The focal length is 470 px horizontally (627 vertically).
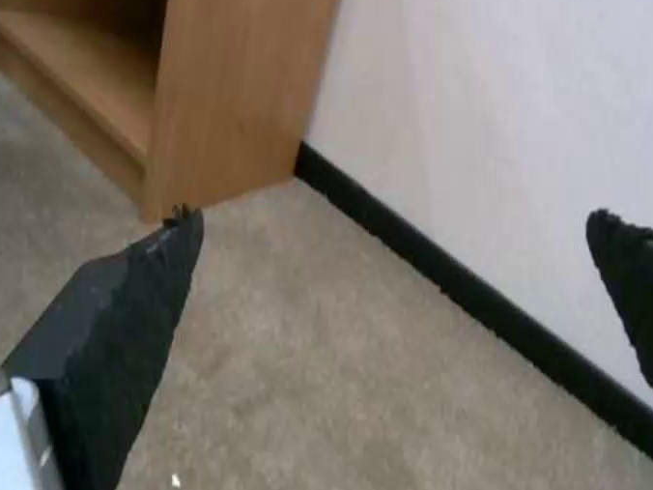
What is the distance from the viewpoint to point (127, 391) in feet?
0.31

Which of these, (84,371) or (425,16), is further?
(425,16)

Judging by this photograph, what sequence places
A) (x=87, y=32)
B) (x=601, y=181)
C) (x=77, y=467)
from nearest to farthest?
(x=77, y=467), (x=601, y=181), (x=87, y=32)

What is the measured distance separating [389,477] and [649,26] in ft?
1.63

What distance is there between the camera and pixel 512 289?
697 mm

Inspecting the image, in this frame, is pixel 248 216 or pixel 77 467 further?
pixel 248 216

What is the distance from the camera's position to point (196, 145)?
640 millimetres

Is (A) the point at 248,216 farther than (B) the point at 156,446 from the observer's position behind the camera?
Yes

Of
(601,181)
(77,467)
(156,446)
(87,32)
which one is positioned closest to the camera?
(77,467)

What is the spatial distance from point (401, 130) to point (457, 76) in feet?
0.36

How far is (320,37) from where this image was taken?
76.2cm

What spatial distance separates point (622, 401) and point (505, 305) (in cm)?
18.4

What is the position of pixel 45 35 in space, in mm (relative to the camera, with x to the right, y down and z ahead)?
(-430, -243, 742)

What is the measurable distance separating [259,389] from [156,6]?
2.301 feet

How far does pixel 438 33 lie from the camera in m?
0.68

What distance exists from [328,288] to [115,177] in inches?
12.15

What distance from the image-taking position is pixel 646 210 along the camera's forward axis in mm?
576

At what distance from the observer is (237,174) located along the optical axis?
73.0 centimetres

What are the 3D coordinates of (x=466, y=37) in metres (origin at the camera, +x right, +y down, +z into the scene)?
(0.202, -0.225, 0.660)

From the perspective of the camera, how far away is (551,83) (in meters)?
0.61

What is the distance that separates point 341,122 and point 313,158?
0.245 ft

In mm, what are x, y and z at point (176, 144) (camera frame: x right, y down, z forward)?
(-191, -97, 612)

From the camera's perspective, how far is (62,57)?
27.97 inches
